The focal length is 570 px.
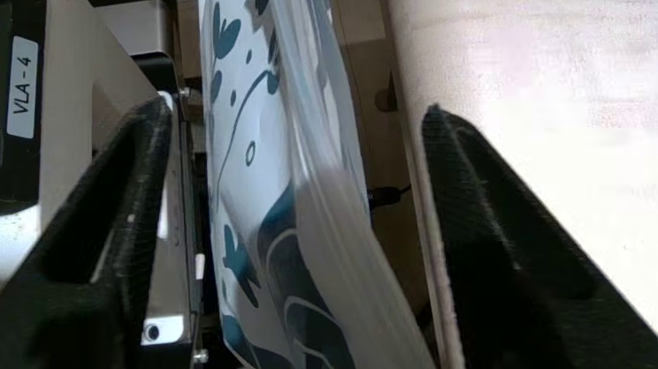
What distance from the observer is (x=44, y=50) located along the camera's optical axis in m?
0.212

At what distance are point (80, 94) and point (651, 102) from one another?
0.267 metres

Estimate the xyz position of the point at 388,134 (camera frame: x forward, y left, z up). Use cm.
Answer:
(107.9, -10.6, 9.4)

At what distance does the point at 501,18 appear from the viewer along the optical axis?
304 mm

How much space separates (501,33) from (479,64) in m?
0.021

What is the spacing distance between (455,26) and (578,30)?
59 mm

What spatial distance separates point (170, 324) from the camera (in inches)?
16.07

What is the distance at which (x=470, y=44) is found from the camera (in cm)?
30.2

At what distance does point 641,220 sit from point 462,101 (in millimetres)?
94

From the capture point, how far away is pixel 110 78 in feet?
0.966

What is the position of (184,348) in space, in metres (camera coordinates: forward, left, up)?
(0.416, 0.106, -0.119)

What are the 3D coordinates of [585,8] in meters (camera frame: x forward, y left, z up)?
(0.303, -0.129, 0.090)

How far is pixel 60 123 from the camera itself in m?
0.220

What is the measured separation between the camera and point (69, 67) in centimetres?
23.4

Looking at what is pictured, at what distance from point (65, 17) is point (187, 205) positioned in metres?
0.231

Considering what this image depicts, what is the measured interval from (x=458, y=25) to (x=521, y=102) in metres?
0.052

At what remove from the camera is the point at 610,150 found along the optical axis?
28.6cm

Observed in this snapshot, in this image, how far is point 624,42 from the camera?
0.298 metres
